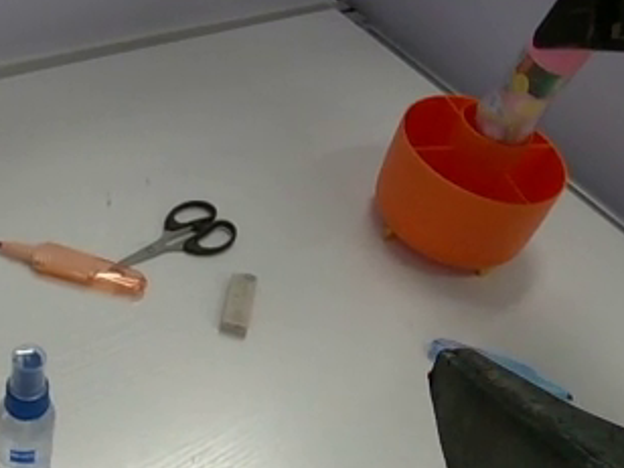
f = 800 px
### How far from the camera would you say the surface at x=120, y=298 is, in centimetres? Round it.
Approx. 57 cm

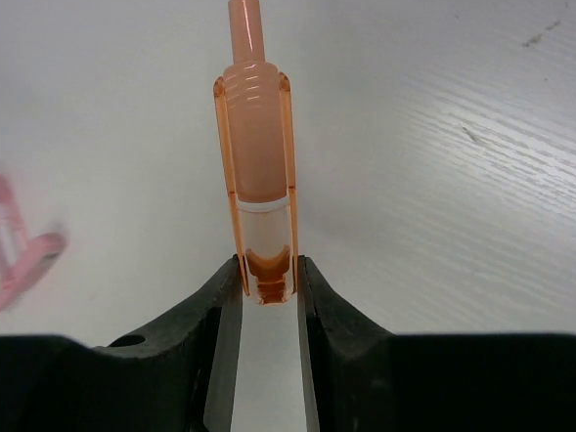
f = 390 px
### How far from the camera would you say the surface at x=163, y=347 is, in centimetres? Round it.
Approx. 7 cm

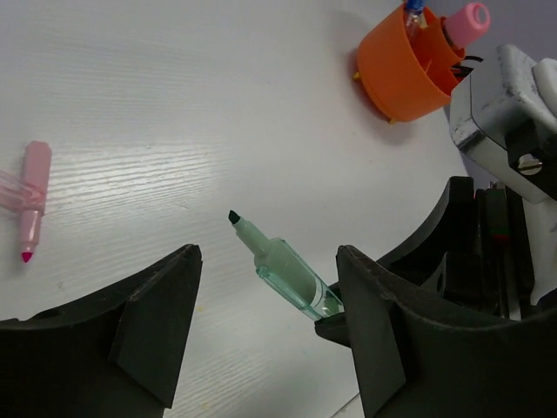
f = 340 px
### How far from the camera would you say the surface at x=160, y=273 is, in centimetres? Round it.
Approx. 11 cm

